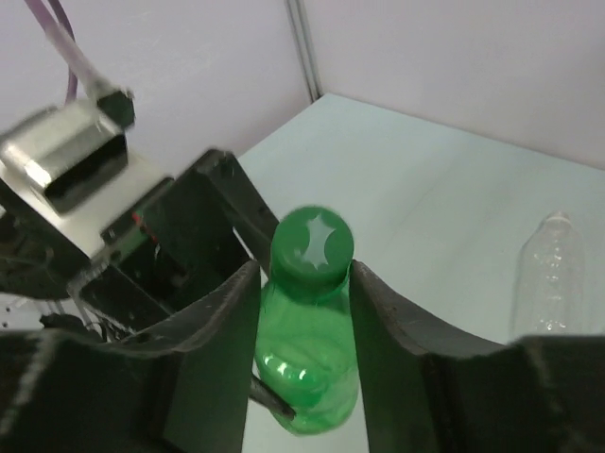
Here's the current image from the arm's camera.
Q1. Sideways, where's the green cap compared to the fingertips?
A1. My estimate is 0.3 centimeters right.

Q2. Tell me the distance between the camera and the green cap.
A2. Its depth is about 13.3 centimeters.

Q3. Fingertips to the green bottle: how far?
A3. About 3.4 centimeters straight-line.

